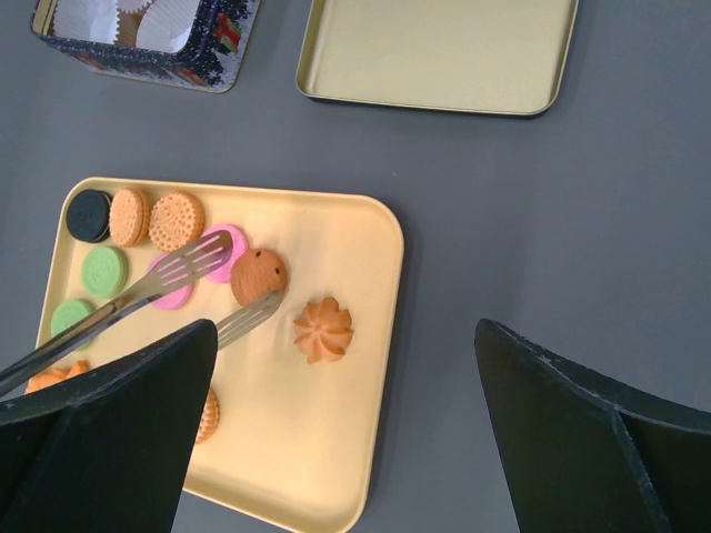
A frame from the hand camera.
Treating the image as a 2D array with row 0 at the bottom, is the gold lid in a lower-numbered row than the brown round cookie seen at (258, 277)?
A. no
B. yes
A.
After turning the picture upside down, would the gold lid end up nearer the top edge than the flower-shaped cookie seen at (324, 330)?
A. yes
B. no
B.
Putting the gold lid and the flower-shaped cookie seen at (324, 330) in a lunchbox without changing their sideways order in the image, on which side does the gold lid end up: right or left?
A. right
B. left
A.
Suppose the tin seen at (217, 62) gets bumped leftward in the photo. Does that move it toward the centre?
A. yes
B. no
B.
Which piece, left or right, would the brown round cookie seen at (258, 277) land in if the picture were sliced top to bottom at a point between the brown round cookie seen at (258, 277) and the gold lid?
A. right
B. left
B.
